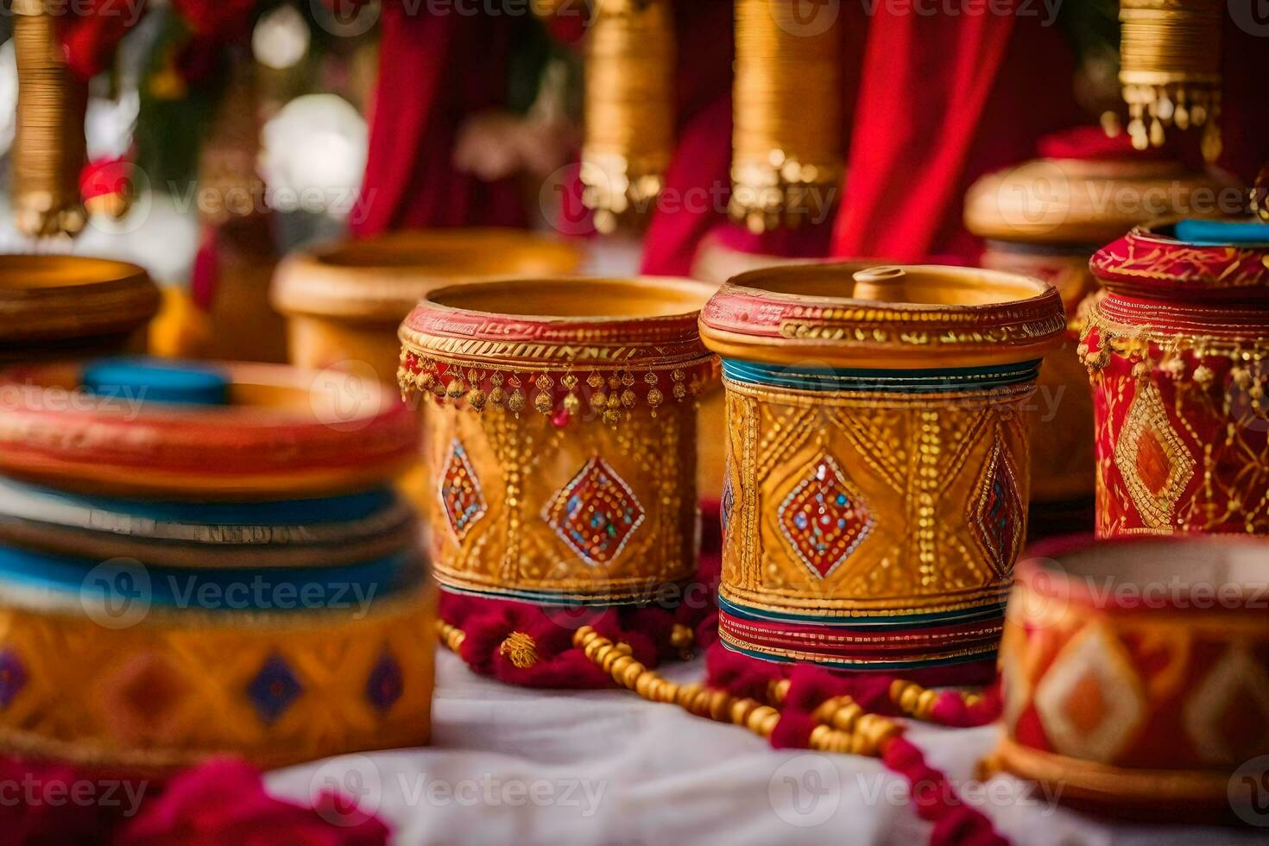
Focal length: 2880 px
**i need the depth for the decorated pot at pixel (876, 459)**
41.1 inches.

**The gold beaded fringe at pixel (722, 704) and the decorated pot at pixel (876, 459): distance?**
4.2 inches.

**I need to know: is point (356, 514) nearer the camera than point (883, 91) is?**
Yes.

